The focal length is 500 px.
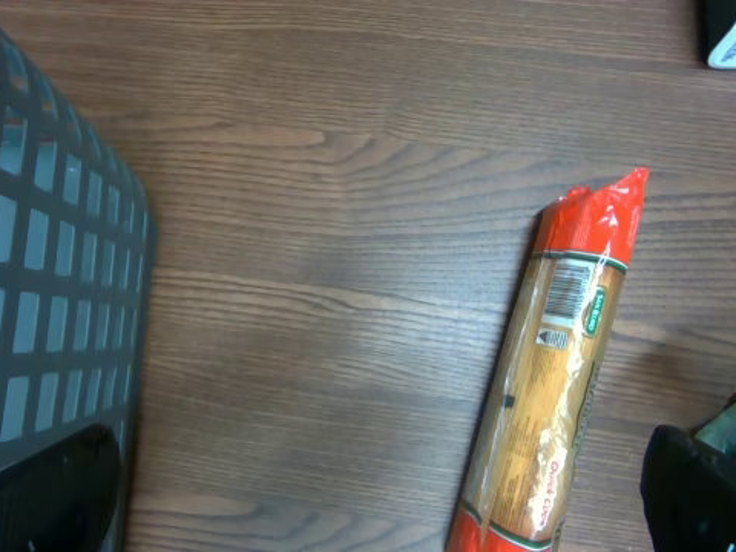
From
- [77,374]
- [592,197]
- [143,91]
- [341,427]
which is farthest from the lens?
[143,91]

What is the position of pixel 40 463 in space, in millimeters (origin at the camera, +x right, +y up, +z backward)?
(-49, -28, -75)

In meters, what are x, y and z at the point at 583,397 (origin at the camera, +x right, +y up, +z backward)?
(0.137, -0.077, -0.314)

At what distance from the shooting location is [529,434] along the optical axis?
0.31 m

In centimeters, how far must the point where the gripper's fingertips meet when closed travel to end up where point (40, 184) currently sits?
20.1

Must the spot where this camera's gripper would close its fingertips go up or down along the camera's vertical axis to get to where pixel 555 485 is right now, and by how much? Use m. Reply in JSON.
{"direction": "down", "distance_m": 0.095}

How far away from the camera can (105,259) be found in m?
0.28

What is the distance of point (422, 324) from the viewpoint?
0.37 meters

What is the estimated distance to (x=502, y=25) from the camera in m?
0.40

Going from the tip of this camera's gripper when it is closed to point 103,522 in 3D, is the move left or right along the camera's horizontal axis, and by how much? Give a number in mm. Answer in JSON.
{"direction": "left", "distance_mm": 47}

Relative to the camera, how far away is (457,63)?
1.304 feet

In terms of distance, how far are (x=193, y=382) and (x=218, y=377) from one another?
1.8 cm

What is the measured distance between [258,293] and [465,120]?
20.9 cm

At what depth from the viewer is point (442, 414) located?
360 mm

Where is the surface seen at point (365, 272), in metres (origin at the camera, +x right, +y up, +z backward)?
(-0.002, 0.003, -0.375)

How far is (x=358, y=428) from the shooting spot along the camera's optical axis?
1.180 feet

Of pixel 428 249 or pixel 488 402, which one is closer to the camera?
pixel 488 402

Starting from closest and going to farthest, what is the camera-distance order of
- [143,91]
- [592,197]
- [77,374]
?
[77,374] < [592,197] < [143,91]

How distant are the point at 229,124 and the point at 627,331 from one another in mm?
343

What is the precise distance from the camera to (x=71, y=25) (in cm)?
40.7

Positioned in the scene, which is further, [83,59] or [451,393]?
[83,59]

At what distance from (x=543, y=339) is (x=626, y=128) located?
191mm

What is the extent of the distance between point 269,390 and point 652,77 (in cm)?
38.7

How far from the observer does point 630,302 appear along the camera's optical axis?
0.37 m

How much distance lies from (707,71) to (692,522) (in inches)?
17.11

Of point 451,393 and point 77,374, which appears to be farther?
point 451,393

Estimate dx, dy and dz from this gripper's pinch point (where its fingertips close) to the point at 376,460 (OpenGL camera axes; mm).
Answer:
(6, -98, -261)
